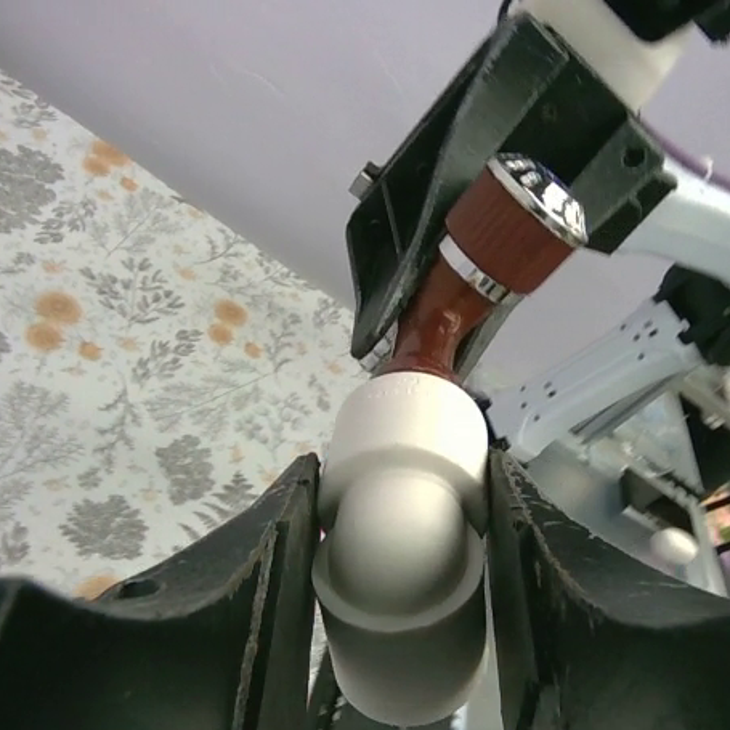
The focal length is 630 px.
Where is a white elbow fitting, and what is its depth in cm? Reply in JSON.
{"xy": [400, 554], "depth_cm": 11.4}
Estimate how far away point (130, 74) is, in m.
0.773
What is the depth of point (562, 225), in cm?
17.3
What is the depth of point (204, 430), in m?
0.604
